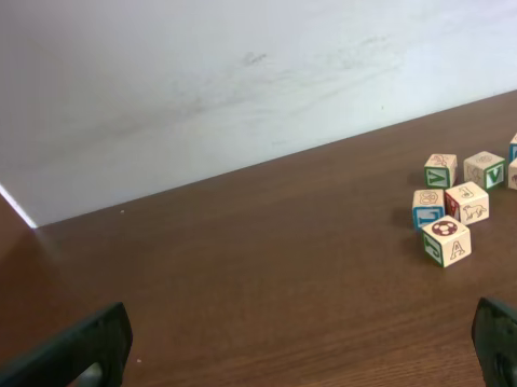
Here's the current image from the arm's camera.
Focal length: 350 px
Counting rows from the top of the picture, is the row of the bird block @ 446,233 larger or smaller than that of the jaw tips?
smaller
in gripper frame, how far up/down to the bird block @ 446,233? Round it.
9 centimeters down
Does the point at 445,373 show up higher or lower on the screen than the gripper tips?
lower
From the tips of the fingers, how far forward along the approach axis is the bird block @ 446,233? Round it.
19 centimeters
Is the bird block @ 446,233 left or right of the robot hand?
right
